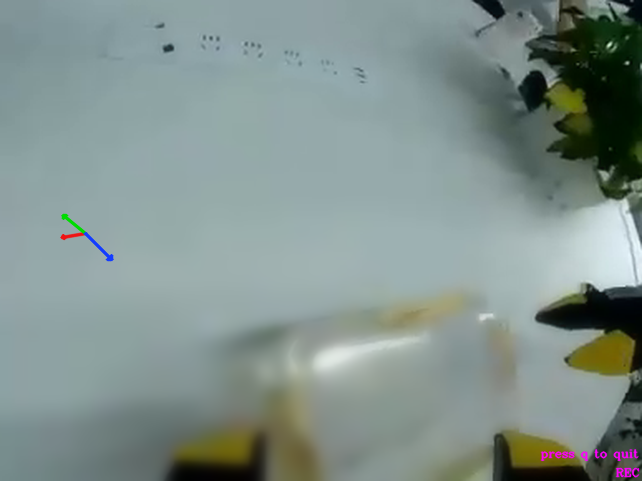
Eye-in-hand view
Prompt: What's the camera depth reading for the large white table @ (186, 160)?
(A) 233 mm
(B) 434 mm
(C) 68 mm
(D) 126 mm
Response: (A)

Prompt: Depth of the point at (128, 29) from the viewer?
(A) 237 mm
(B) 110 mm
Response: (A)

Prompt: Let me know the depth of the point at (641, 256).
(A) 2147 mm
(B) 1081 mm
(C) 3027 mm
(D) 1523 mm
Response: (B)

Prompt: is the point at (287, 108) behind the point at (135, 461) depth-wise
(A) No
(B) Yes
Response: (B)

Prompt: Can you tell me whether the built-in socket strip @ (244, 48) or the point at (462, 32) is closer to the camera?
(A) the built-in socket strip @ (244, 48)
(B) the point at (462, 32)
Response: (A)

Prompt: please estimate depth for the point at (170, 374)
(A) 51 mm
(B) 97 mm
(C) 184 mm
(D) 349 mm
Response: (C)

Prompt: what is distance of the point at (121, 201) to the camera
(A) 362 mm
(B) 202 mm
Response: (B)

